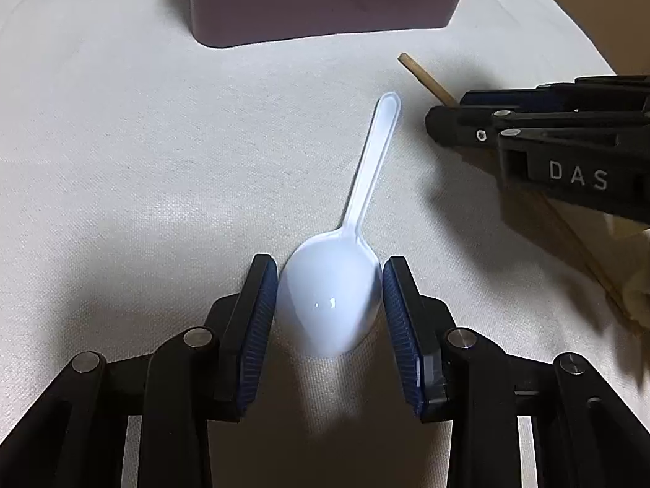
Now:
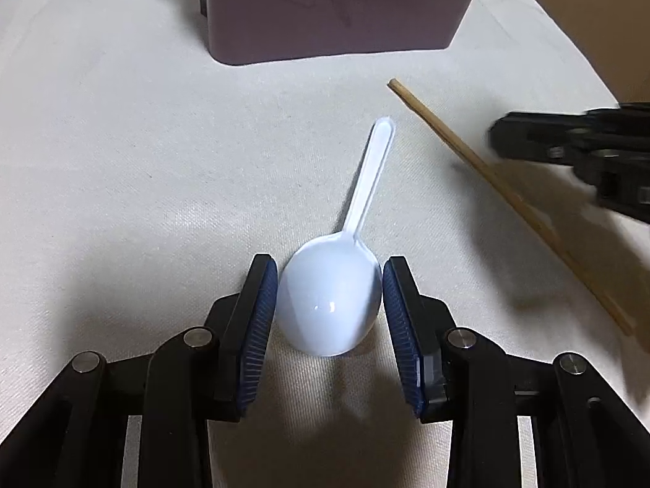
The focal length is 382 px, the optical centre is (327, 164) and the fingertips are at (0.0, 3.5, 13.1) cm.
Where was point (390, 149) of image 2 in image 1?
[392, 134]
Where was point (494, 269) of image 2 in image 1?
[500, 263]
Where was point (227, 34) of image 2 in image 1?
[211, 15]
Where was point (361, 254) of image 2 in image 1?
[362, 252]
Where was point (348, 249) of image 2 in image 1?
[349, 247]
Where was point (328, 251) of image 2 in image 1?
[329, 249]
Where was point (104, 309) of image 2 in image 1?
[93, 309]
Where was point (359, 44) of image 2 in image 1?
[352, 23]
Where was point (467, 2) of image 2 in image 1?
out of view
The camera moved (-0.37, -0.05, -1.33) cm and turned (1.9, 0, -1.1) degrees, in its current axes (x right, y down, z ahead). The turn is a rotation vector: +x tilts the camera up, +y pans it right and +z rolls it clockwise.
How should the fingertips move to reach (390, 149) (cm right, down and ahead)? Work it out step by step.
Same point in image 1: (392, 134)
Lens distortion: small
Without the rotation = (392, 134) rotated by (-1.9, 0, 1.1) degrees = (392, 148)
Disparity in x = 392 − 390 = 2 px, too small to triangulate
Estimated depth ≈ 19.4 cm
Right of the camera = (x − centre x) × depth / focal length = (390 − 327) × 19.4 / 382 = 3.2 cm
Down from the camera = (y − centre y) × depth / focal length = (149 − 164) × 19.4 / 382 = -0.8 cm
Offset = (right, down, depth) − fingertips = (3.2, -0.8, 19.4) − (0.0, 3.5, 13.1) = (3.2, -4.3, 6.3) cm
Would closing now pinch that exact spot? no
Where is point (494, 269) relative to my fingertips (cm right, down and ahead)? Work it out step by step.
Same point in image 1: (500, 263)
Lens distortion: too large to triangulate
Estimated depth ≈ 16.1 cm
Right of the camera ≈ 7.8 cm
Down from the camera ≈ 4.9 cm
Offset = (right, down, depth) − fingertips = (7.8, 4.9, 16.1) − (0.0, 3.5, 13.1) = (7.8, 1.4, 3.0) cm
Would closing now pinch that exact spot? no
